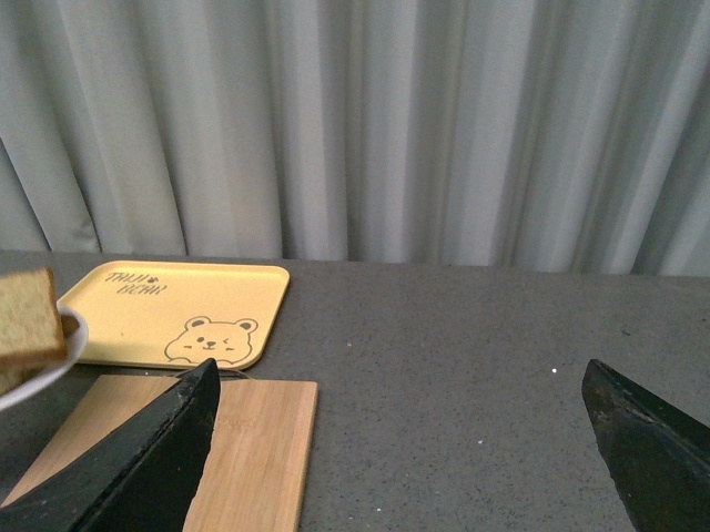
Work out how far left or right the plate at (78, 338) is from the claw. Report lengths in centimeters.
For the plate at (78, 338): 26 cm to the left.
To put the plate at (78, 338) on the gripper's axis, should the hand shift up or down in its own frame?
To aim directly at the plate at (78, 338), the end effector must shift, in its own frame, down.
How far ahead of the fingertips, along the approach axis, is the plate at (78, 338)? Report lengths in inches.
The plate at (78, 338) is 9 in ahead.
